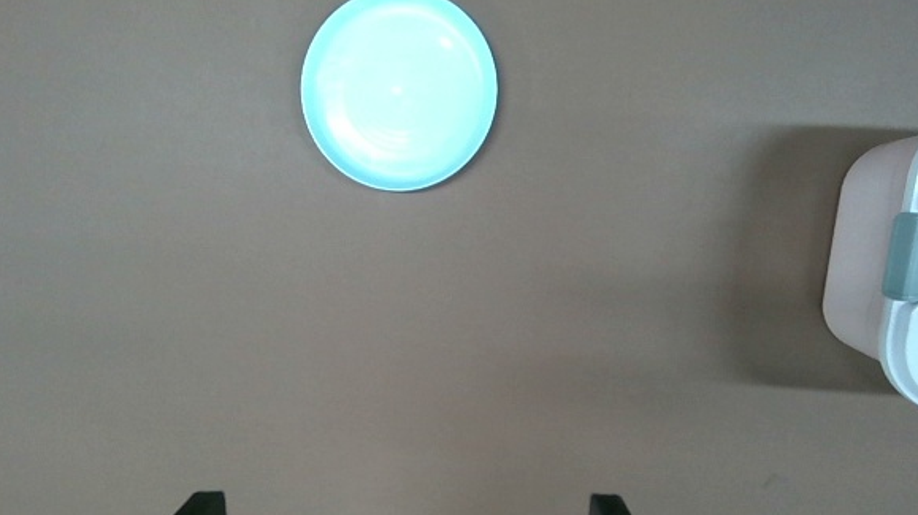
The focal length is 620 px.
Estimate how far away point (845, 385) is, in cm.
62.0
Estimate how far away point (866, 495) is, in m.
0.638
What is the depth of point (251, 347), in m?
0.638
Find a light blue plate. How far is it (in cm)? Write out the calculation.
Position in the image: (400, 89)
Opposite edges: (327, 17), (470, 160)
Size in pixels = sqrt((470 - 327)^2 + (160 - 17)^2) = 202 px
Actual size ≈ 18.5 cm
Depth = focal length * actual size / size in pixels = 620 * 18.5 / 202 = 56.8 cm
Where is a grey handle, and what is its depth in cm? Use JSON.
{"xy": [901, 268], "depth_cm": 45.0}
